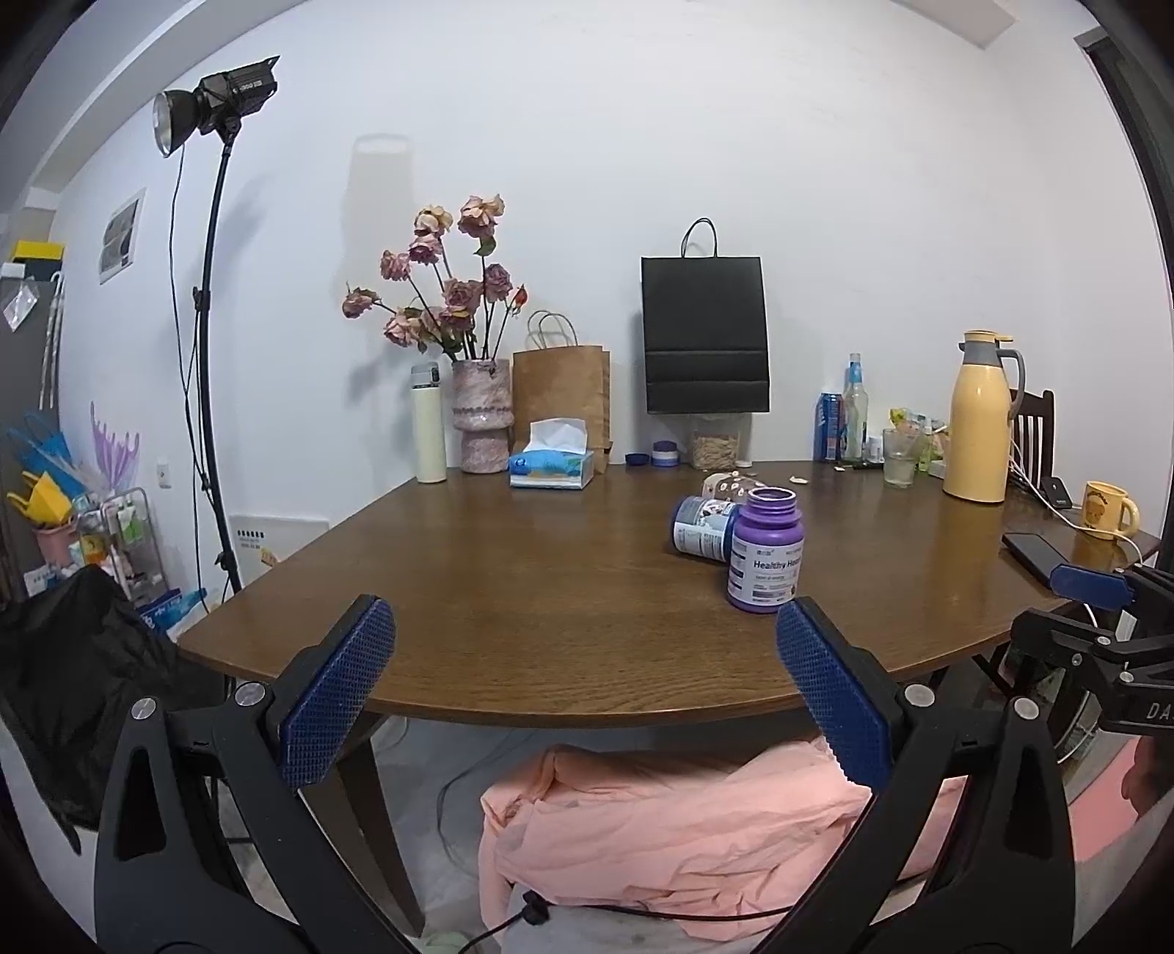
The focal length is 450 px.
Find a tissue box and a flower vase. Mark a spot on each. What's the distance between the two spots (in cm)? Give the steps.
Tissue box: pixel (532, 468), depth ≈ 78.8 cm
Flower vase: pixel (483, 405), depth ≈ 89.2 cm
Difference in the image plane ≈ 17.0 cm
Depth difference = 89.2 - 78.8 = 10.4 cm
Distance = √(difference in the image plane² + depth difference²) = √(17.0² + 10.4²) = 19.9 cm
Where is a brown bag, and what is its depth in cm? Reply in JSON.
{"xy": [564, 379], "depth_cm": 92.6}
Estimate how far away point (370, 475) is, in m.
1.051
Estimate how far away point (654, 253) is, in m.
0.924
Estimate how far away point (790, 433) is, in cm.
99.7
